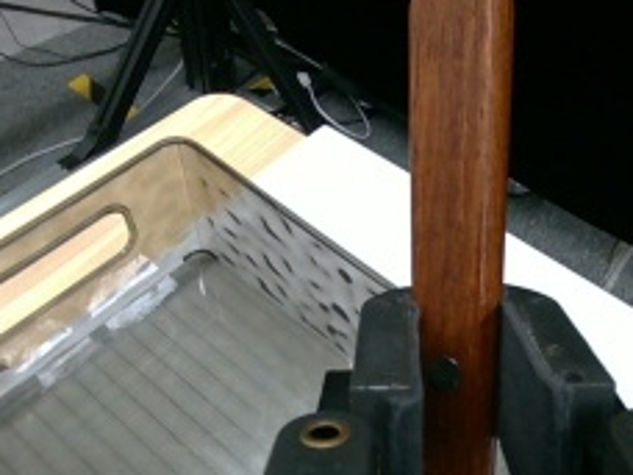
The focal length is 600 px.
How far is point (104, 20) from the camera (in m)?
1.470
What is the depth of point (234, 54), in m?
1.320
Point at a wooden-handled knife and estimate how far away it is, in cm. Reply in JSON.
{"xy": [459, 279], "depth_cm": 8.7}
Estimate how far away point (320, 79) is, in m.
1.406
